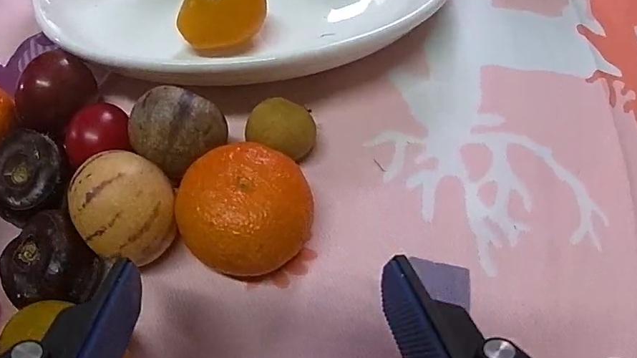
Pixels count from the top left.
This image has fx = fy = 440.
Q1. Would denying that the striped melon @ (x=120, y=199) is to the left of the larger orange @ (x=243, y=202) be a mistake?
A1. yes

Q2. If I tell a helper to swap the striped melon @ (x=120, y=199) with the larger orange @ (x=243, y=202), in which direction would they carry the striped melon @ (x=120, y=199) across the image, left or right?
A2. right

